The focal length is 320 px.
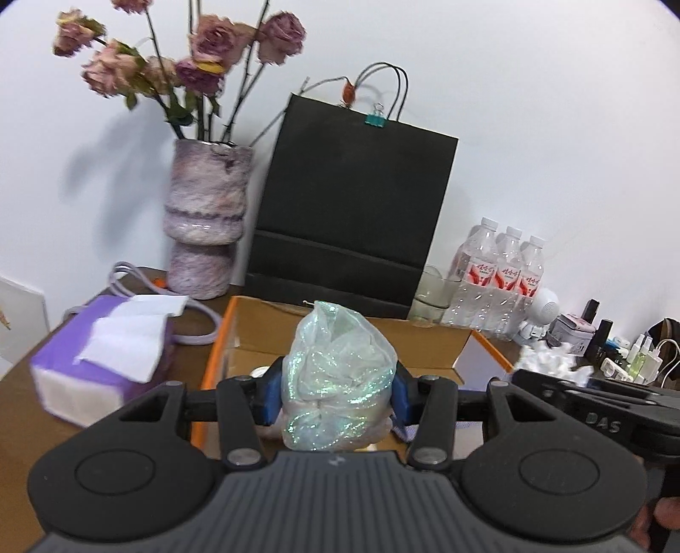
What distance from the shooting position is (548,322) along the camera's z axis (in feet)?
1.889

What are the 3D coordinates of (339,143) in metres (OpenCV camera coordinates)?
(0.002, -0.199, 0.411)

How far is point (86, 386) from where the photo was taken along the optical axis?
17.3 centimetres

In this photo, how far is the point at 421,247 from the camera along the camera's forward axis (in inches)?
17.61

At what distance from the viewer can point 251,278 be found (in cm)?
45.1

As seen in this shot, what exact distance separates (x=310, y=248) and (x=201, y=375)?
0.231 metres

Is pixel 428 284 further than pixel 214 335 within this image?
Yes

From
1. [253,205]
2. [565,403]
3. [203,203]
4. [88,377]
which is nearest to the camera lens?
[565,403]

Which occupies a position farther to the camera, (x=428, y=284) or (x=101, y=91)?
(x=428, y=284)

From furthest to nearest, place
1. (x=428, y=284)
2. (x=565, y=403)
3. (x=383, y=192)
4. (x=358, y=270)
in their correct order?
(x=428, y=284) → (x=358, y=270) → (x=383, y=192) → (x=565, y=403)

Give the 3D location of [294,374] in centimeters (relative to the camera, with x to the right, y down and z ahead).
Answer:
(-1.8, 3.6, 12.5)

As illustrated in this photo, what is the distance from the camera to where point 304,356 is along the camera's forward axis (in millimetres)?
131

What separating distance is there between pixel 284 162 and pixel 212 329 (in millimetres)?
246

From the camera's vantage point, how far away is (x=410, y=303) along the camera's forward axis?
1.573ft

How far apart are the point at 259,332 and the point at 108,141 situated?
1.650 ft

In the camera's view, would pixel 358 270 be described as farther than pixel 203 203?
Yes

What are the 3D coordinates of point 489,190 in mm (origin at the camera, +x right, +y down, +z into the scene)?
(291, -184, 541)

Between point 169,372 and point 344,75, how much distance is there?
0.513 meters

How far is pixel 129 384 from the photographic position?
190mm

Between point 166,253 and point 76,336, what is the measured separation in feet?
1.244

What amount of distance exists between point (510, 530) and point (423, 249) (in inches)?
17.07

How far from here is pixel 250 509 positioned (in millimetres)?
43

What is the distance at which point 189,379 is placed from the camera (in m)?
0.302
